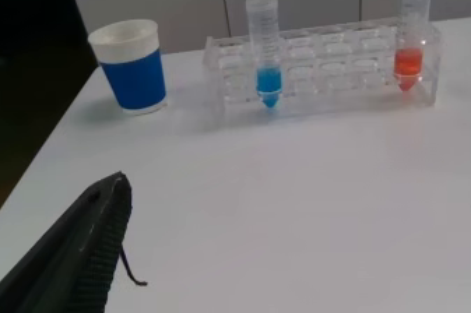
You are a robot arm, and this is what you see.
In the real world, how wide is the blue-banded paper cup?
6.3 cm.

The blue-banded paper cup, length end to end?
10.9 cm.

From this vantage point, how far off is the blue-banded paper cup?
51.2 cm.

